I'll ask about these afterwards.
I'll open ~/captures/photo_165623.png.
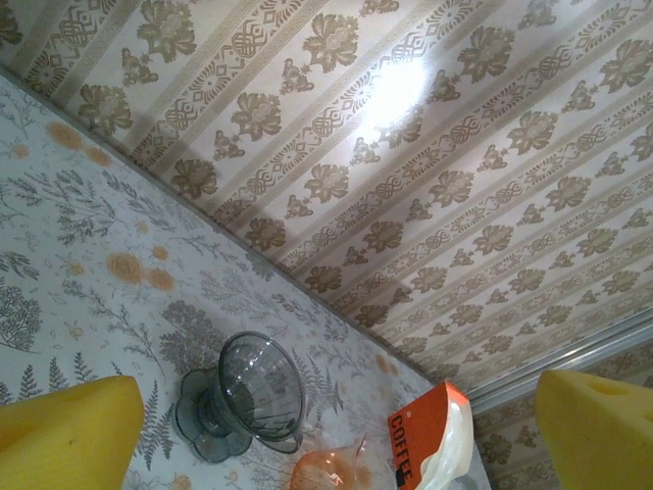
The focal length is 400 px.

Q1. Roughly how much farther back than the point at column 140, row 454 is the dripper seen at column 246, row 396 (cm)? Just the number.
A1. 8.2

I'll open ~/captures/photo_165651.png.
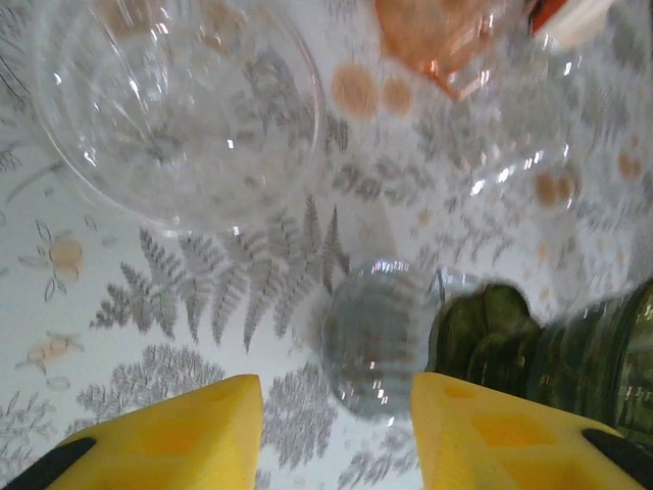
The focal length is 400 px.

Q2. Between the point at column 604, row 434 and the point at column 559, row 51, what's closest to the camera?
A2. point at column 604, row 434

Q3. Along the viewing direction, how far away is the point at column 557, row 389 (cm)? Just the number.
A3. 14.4

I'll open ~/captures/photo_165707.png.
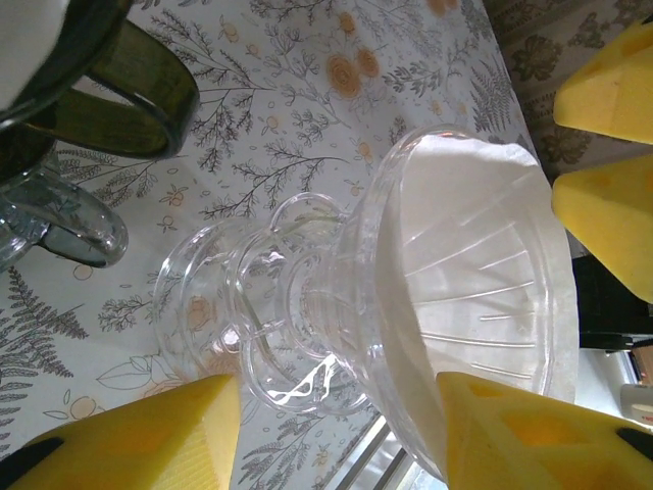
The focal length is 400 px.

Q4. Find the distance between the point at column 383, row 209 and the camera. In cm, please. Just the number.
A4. 8.9

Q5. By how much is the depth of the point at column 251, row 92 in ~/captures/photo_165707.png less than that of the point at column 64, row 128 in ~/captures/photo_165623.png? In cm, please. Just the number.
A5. 18.5

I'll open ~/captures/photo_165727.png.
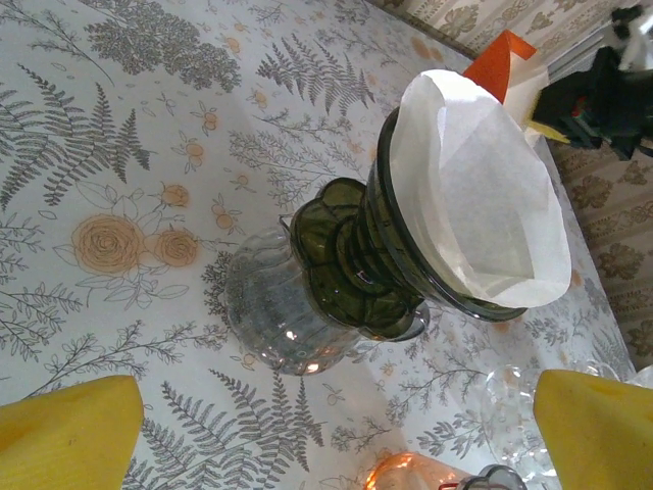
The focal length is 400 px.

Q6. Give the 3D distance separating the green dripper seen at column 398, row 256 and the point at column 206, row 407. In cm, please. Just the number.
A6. 16.7

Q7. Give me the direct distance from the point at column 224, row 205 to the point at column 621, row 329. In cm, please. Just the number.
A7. 74.7

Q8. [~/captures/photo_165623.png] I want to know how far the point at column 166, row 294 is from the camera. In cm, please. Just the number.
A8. 44.7

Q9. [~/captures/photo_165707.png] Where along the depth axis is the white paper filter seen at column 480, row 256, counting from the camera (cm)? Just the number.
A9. 15.5

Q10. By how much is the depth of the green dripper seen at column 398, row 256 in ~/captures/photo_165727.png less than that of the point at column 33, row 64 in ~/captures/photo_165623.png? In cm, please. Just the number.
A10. 32.0

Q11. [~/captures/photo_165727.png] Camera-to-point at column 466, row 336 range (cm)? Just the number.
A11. 41.7

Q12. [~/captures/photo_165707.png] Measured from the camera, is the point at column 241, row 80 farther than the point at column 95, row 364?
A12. Yes.

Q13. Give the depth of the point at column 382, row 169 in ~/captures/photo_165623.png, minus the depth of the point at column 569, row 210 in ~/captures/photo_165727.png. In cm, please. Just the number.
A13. -11.8

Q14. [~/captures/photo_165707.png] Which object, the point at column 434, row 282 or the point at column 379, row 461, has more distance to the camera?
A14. point at column 379, row 461

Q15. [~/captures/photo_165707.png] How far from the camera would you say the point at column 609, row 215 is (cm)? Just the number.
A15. 10.7

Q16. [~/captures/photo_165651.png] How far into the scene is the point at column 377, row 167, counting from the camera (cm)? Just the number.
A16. 29.8

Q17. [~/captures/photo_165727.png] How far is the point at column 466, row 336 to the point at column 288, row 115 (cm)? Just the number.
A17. 28.9

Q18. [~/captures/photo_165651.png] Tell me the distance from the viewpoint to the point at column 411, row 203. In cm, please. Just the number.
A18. 31.6

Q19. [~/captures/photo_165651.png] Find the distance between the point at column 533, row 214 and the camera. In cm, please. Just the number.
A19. 41.2

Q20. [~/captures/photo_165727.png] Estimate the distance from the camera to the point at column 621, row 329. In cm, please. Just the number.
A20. 70.5

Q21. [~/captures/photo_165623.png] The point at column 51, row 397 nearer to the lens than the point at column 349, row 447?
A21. Yes.

